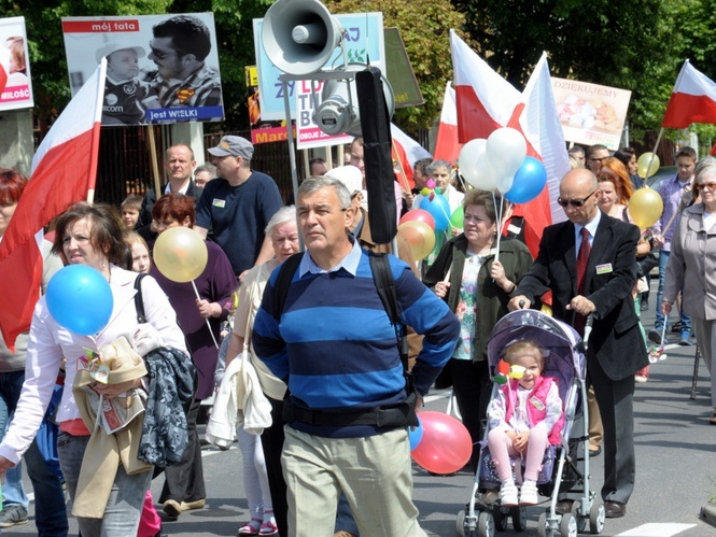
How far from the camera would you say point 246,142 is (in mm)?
10551

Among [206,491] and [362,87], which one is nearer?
[362,87]

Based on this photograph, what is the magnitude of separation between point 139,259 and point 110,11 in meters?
12.4

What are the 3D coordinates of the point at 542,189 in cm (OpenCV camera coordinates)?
(123, -53, 923)

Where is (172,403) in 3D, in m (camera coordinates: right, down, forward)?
(-0.76, 0.55, 5.65)

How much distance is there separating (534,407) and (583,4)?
95.6 feet

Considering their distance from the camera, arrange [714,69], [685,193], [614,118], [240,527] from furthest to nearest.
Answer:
[714,69] > [614,118] > [685,193] > [240,527]

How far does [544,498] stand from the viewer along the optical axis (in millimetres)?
8689

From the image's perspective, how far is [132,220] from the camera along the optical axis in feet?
40.0

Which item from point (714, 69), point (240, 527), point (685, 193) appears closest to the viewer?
point (240, 527)

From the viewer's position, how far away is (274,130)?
62.0 feet

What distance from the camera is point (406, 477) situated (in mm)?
5443

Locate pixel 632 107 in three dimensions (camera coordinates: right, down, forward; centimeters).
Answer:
(759, -447, 3812)

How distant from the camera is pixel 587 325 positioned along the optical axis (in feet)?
24.7

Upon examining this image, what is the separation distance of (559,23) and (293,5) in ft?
98.8

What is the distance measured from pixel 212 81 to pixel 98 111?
26.5 ft

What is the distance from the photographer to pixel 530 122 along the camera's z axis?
10.9 m

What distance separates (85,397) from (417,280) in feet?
4.65

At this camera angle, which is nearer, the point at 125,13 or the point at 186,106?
the point at 186,106

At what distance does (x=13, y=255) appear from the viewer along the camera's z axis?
6.75 meters

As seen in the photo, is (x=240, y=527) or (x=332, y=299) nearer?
(x=332, y=299)

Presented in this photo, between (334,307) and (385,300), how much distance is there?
0.20 meters

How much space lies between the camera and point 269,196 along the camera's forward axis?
10.7 metres
